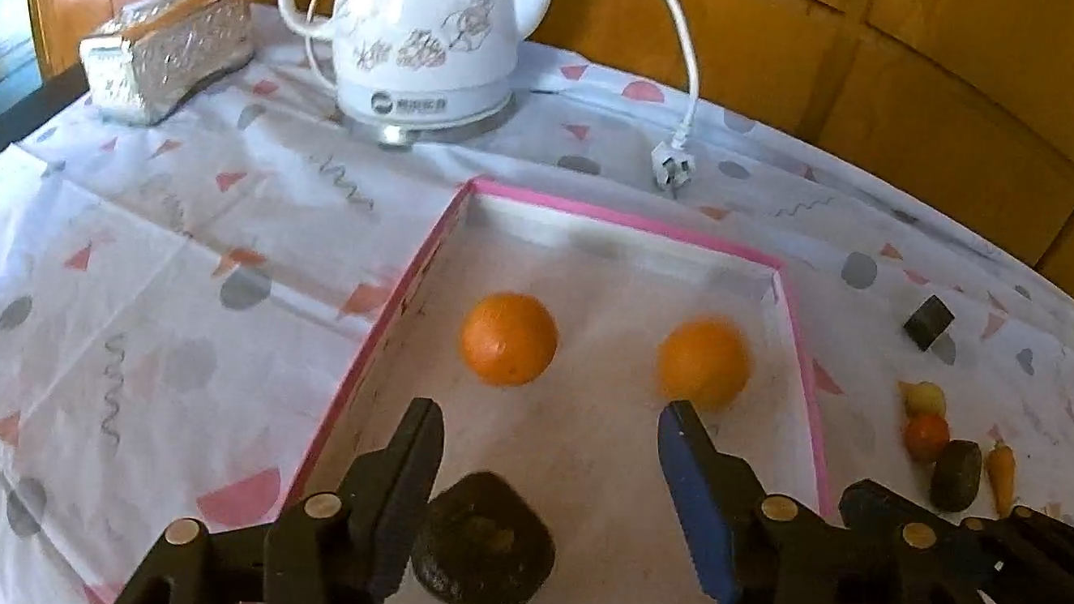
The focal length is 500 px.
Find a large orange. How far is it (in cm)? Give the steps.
Position in the image: (510, 332)
Edges: (475, 372), (542, 304)
Size in pixels = sqrt((542 - 475)**2 + (372 - 304)**2) = 95 px
Actual size ~ 3.8 cm
Distance = focal length * actual size / size in pixels = 500 * 3.8 / 95 = 20.0 cm
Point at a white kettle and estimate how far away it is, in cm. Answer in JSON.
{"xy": [433, 10], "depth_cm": 28.9}
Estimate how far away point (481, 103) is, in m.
0.360
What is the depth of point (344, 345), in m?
0.215
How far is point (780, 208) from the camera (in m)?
0.370
